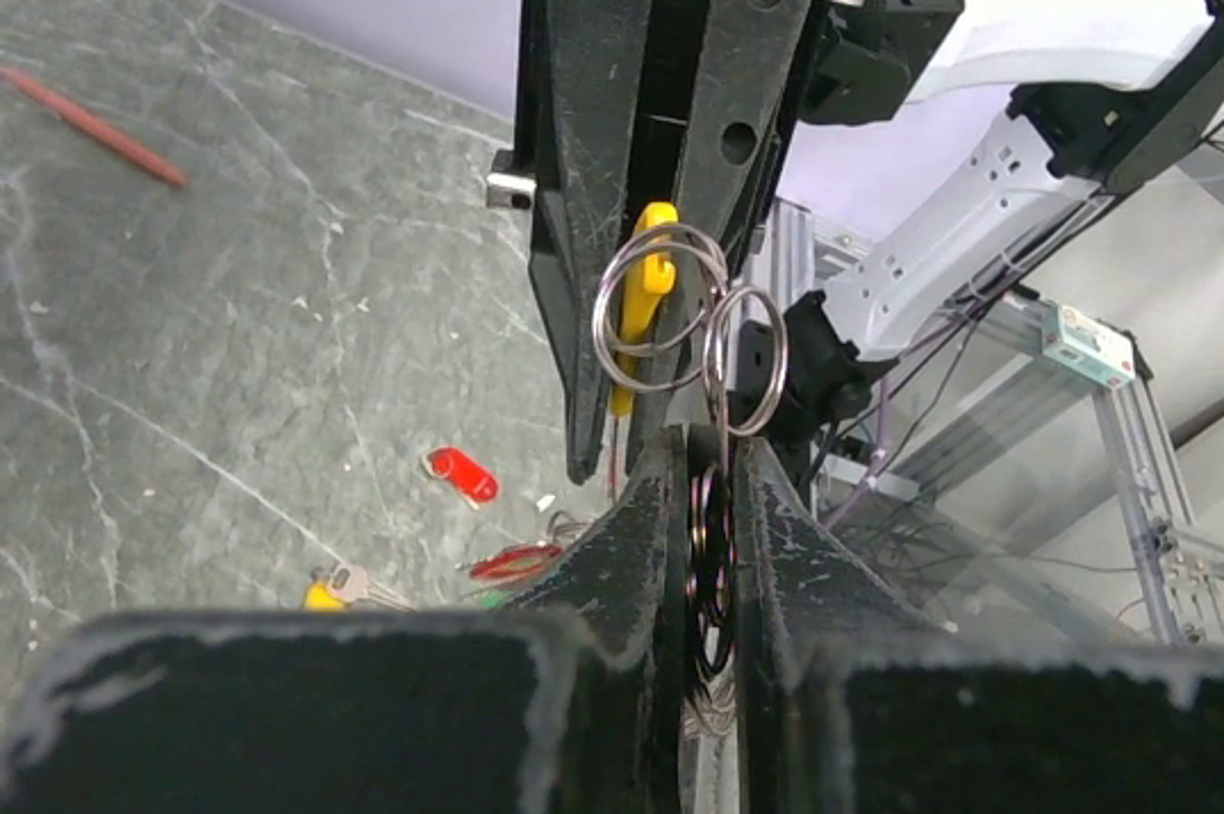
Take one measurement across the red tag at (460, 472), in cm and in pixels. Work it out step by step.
Physical size ~ 5.2 cm
Endpoints: (430, 452), (494, 495)
Apparent size = sqrt((494 - 430)**2 + (495 - 452)**2) = 77 px
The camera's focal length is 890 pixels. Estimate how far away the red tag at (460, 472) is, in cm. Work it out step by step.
Distance from the camera = focal length * physical size / apparent size = 890 * 5.2 / 77 = 60.1 cm
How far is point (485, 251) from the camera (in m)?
0.728
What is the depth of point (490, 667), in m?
0.035
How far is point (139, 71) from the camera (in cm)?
67.1
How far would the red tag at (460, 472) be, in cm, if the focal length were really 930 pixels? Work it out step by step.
Distance from the camera = focal length * physical size / apparent size = 930 * 5.2 / 77 = 62.8 cm
